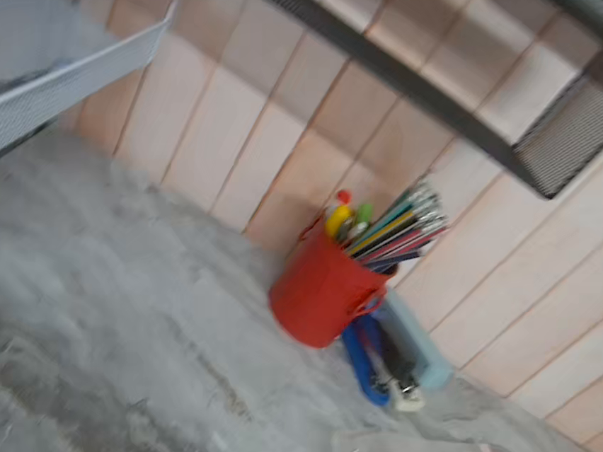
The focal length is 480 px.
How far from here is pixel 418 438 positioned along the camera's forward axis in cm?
48.0

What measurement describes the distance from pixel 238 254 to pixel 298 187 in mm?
104

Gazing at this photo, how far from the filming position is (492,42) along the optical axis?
477mm

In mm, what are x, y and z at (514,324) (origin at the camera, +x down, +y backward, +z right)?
(117, -617, 259)

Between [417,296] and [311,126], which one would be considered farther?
[417,296]

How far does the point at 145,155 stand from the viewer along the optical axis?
559 mm

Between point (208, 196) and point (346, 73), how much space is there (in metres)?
0.209

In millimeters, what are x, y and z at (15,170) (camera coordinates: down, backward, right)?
(-49, -428, -274)

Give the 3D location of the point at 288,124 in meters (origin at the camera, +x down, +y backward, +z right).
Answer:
(-0.102, -0.531, -0.019)

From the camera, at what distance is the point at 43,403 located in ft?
0.984

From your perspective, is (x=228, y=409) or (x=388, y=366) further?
(x=388, y=366)

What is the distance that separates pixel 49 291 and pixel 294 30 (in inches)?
12.90

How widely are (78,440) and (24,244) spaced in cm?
16.8

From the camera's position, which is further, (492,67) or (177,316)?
(492,67)

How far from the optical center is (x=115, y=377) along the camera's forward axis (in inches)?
13.48

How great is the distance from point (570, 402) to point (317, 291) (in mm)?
423

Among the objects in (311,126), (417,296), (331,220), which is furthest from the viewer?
(417,296)

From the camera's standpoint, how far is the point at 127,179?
51.1cm

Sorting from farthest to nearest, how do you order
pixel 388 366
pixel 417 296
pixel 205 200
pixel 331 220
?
pixel 417 296
pixel 205 200
pixel 388 366
pixel 331 220

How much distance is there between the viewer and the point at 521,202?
21.75 inches

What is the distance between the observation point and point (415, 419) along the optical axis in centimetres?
49.9

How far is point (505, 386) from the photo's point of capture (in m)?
0.657
